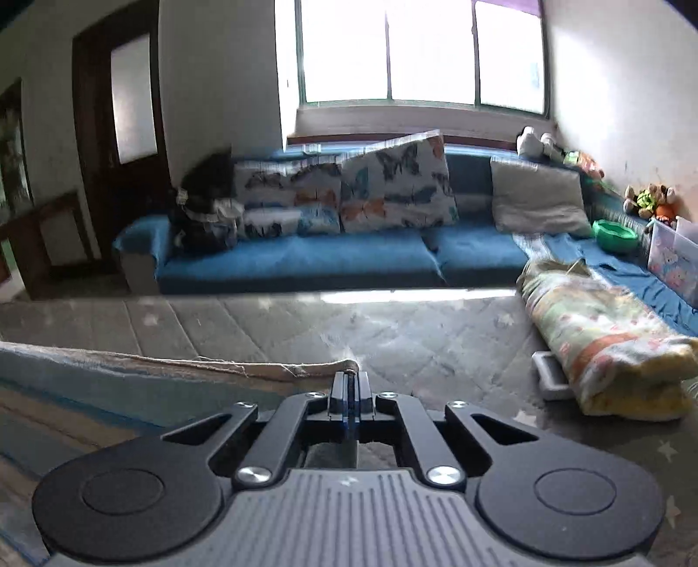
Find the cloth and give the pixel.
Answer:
(109, 384)

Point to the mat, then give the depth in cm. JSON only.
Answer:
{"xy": [436, 349], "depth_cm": 25.4}

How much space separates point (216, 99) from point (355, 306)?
6.156ft

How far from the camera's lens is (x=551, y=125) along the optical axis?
1.952 m

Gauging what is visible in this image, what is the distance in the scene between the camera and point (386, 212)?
151.6cm

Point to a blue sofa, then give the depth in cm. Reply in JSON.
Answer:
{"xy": [306, 257], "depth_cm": 123.1}

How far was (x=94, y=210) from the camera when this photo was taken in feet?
6.130

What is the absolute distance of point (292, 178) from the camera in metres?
1.547

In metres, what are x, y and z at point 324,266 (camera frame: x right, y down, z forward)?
(-0.089, -0.128, 1.171)

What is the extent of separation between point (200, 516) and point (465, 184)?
1811 mm

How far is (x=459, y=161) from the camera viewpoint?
154.9 centimetres

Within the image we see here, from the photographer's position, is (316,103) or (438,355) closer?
(438,355)

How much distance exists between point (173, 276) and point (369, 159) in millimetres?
1069

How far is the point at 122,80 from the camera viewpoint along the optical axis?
5.243ft

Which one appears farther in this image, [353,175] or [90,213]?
[90,213]

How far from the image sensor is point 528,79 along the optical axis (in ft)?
6.150

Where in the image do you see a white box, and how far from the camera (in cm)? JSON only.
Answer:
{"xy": [552, 377], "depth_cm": 20.0}

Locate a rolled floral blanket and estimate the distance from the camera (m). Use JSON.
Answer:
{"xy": [602, 339], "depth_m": 0.172}

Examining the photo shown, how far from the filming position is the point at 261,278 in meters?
1.154

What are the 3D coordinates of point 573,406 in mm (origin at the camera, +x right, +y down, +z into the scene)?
(162, 76, 183)

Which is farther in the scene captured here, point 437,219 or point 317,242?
point 437,219

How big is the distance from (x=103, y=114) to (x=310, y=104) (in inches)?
67.16
